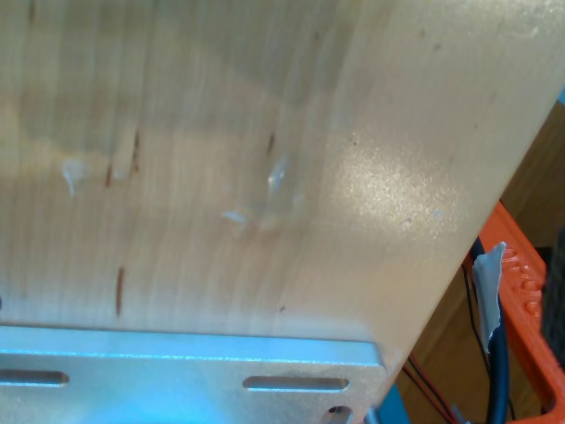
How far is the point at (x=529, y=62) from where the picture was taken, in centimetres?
The z-distance from the camera to the point at (x=529, y=62) is 12 centimetres.
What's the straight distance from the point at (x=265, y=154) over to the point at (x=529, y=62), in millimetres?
The 3D distance between the point at (x=265, y=154) and the point at (x=529, y=62) comes to 58 millimetres.
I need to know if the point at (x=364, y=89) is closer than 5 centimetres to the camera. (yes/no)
No.
